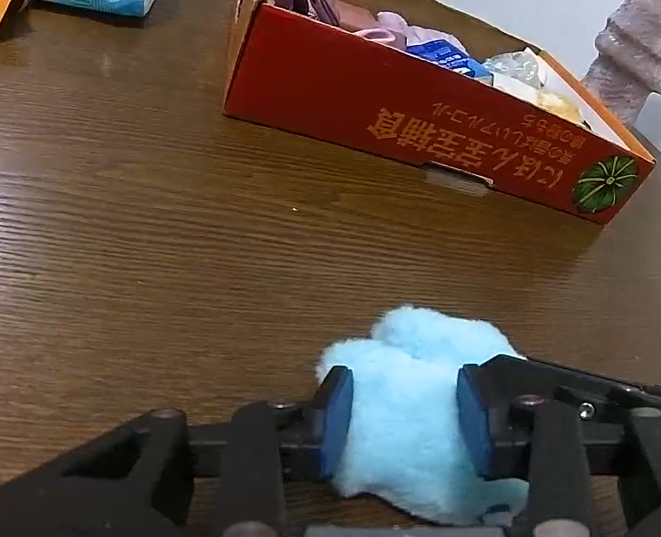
1. Where in the image can you see a wooden table?
(89, 215)
2. Which is more close to camera, the point at (58, 437) or the point at (590, 265)? Answer in a sentence.
When the point at (58, 437) and the point at (590, 265) are compared by distance to the camera, the closer is the point at (58, 437).
3. Check: the point at (102, 42) nearer than 30 in to camera? True or false?
true
